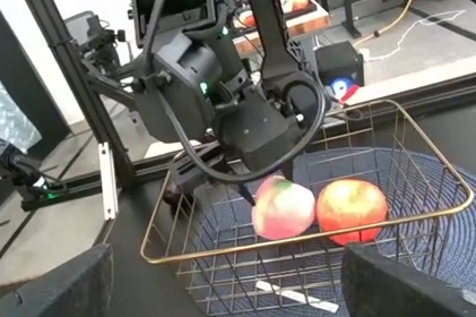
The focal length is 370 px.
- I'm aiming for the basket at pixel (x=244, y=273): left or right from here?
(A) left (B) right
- (B)
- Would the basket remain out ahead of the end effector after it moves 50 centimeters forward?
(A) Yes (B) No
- (B)
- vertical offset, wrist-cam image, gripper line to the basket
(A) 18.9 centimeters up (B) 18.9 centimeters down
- (B)
